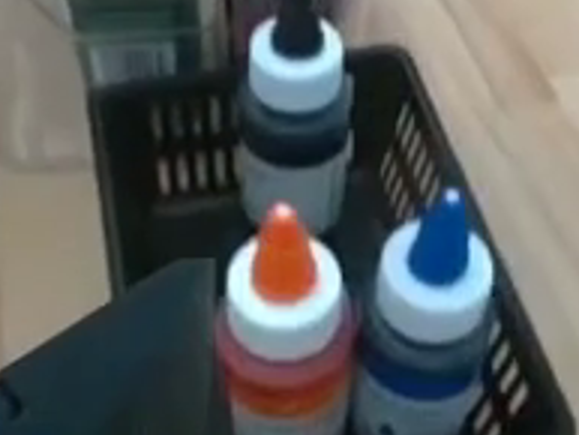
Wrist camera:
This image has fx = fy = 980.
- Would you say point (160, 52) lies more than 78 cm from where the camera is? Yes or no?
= No.
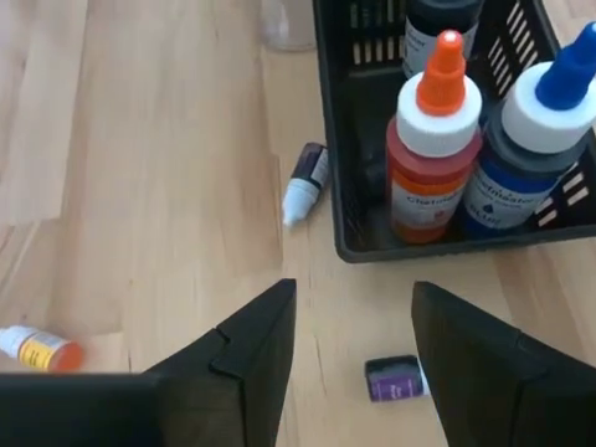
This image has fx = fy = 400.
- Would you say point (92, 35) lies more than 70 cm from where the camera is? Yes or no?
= No.
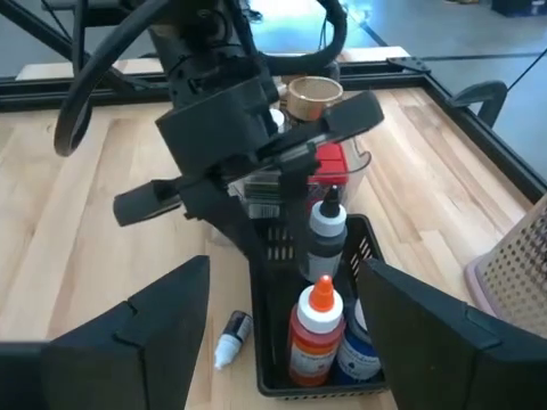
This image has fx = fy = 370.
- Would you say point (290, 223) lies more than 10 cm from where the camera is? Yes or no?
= Yes.
